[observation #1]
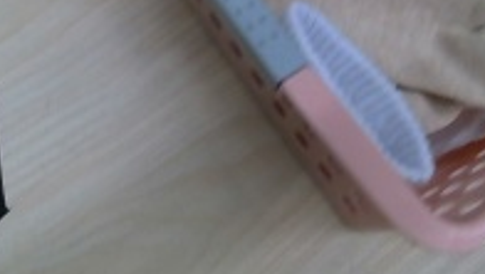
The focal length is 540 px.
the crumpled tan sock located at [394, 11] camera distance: 0.211 m
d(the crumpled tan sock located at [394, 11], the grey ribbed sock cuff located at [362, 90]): 0.057 m
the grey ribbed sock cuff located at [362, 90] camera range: 0.172 m
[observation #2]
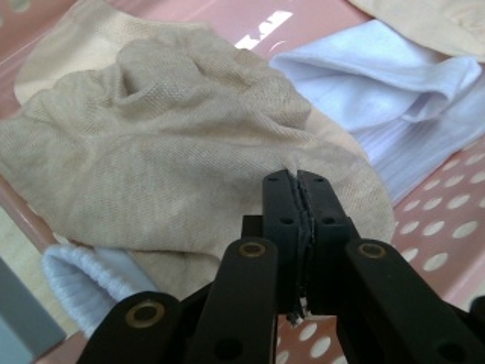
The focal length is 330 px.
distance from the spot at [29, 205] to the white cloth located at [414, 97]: 0.170 m
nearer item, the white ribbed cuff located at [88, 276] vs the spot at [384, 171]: the white ribbed cuff located at [88, 276]
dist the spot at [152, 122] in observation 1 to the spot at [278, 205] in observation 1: 0.064 m
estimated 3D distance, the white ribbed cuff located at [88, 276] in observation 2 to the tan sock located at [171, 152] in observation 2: 0.044 m
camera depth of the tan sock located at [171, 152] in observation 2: 0.107 m
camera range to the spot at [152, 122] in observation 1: 0.231 m
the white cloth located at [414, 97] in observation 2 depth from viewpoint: 0.150 m
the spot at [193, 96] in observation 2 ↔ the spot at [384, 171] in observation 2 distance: 0.108 m
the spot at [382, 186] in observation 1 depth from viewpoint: 0.150 m
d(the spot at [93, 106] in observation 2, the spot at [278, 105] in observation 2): 0.073 m
